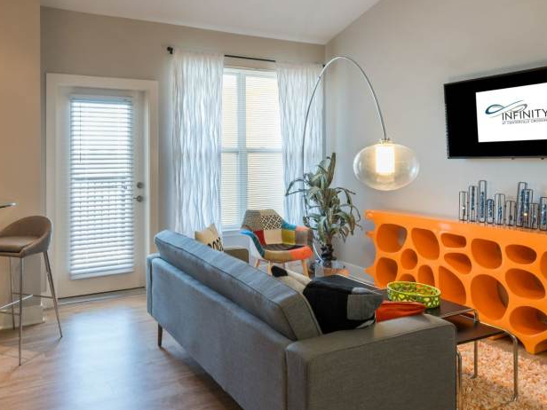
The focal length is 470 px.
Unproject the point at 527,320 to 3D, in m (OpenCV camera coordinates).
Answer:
(1.80, 0.84, 3.79)

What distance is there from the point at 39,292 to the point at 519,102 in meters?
4.05

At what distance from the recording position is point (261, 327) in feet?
6.64

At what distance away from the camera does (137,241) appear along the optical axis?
15.1 feet

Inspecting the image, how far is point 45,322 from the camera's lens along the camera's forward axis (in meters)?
3.65

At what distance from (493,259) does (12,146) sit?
12.6ft

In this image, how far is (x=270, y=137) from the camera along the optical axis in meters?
5.43

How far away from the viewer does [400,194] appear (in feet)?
16.5

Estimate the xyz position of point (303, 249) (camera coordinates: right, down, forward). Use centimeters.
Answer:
(25, 43, 458)

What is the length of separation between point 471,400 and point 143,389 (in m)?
1.80

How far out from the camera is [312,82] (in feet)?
18.5

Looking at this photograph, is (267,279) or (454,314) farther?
(454,314)

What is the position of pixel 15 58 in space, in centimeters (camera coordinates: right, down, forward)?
(-201, -115, 343)

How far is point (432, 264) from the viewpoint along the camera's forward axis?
14.3 feet

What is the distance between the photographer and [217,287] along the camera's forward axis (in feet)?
7.95

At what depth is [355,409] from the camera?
6.28 ft

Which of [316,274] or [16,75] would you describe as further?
[316,274]

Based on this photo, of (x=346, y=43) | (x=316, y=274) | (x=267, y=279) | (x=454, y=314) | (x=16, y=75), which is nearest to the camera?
(x=267, y=279)

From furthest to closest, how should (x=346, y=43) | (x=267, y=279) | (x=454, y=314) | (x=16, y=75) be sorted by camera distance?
(x=346, y=43), (x=16, y=75), (x=454, y=314), (x=267, y=279)

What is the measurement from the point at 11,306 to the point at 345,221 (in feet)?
10.0

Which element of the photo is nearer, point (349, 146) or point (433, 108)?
point (433, 108)

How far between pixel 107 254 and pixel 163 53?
6.79 ft

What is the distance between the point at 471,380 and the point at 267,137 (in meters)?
3.24
